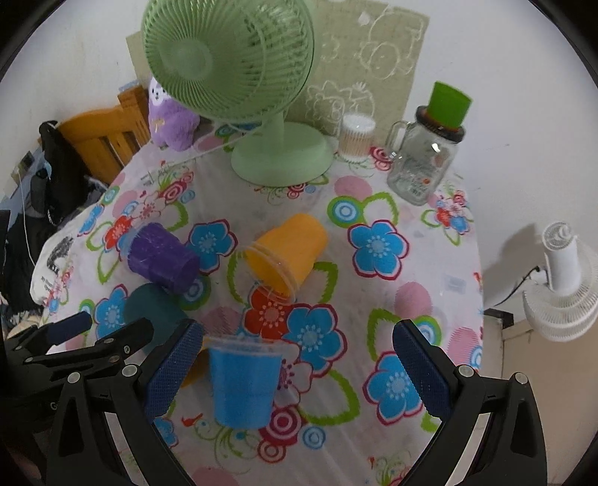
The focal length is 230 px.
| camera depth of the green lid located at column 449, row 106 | 186mm |
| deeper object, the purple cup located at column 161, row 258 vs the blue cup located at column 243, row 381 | The purple cup |
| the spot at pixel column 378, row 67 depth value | 268mm |
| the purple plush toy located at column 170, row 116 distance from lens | 334mm |
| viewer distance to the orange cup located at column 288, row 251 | 213mm |
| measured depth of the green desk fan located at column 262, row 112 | 220mm |
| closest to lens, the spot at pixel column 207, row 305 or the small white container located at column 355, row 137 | The spot at pixel column 207, row 305 |
